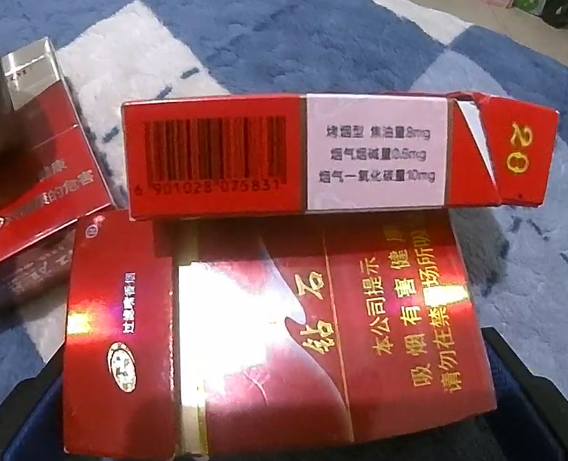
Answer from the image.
Which of these two is further from the camera: the spot at pixel (422, 81), the flat red pack located at (273, 326)? Answer: The spot at pixel (422, 81)
does the camera sit more than 20 cm from the spot at pixel (546, 236)
True or false? Answer: False
What's the camera's distance to the spot at pixel (18, 340)? Answer: 10.3 cm
Tell me the distance from the viewpoint to the spot at pixel (499, 109). Answer: 7.7 cm
Check: the spot at pixel (358, 17) nearer than 30 cm to camera? True or false? Answer: True
